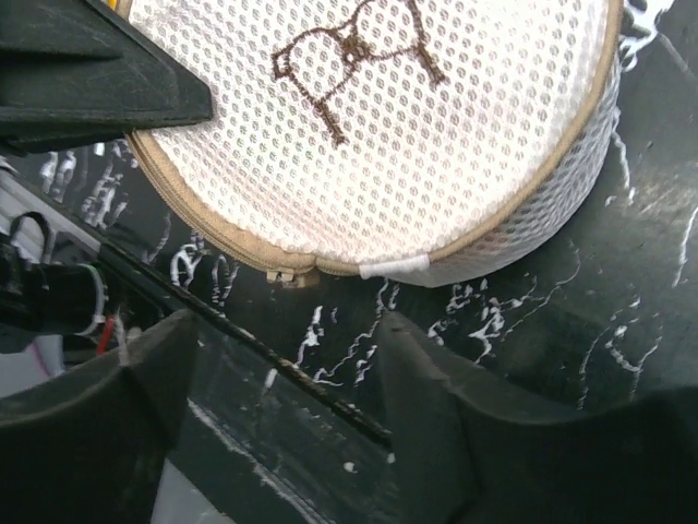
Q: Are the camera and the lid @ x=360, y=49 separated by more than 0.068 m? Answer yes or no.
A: Yes
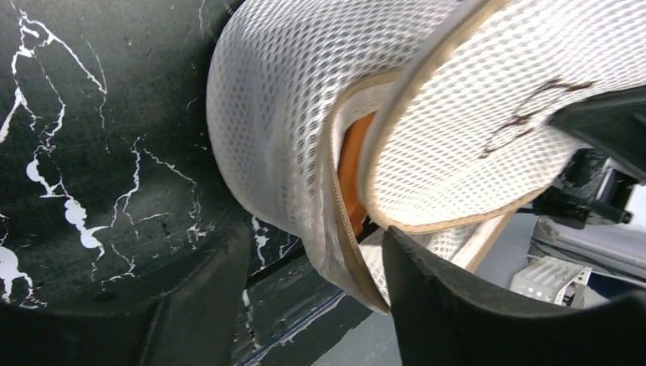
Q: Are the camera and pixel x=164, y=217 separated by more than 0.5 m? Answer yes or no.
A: No
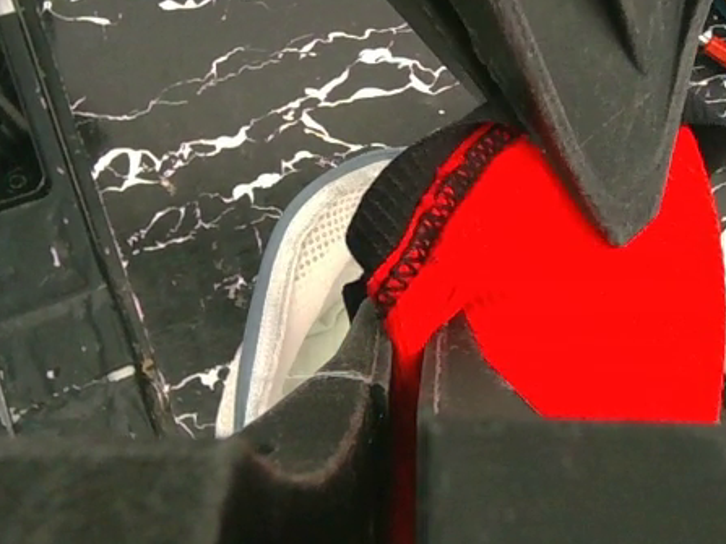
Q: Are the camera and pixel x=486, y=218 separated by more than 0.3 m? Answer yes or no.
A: No
